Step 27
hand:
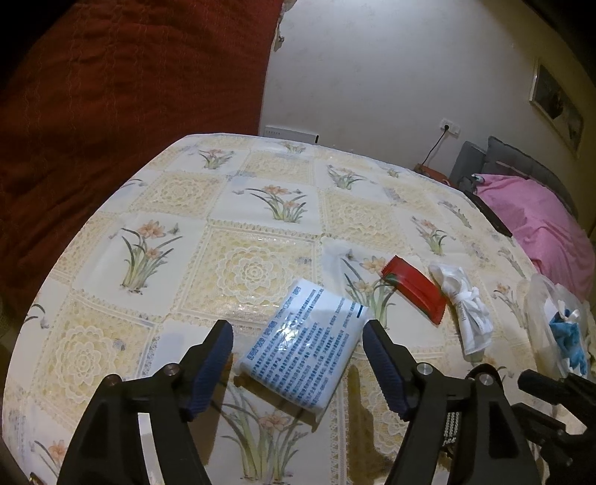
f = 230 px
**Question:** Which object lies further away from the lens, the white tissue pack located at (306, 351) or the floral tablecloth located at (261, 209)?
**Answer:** floral tablecloth

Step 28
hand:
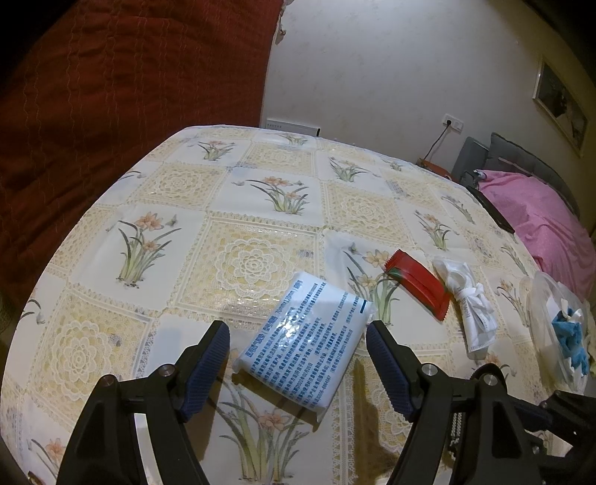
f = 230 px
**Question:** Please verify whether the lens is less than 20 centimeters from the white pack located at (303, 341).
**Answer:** Yep.

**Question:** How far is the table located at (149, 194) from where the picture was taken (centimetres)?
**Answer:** 19.9

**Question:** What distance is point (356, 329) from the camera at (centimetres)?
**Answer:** 12.4

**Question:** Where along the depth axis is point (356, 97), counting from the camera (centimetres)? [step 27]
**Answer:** 127.5

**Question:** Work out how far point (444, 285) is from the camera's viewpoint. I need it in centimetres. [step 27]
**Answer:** 18.6

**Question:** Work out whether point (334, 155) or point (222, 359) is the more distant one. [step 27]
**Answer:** point (334, 155)

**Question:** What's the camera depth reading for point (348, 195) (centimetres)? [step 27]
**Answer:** 28.4

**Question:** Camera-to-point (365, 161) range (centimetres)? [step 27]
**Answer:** 40.2

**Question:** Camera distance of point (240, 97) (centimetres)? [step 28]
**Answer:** 94.3

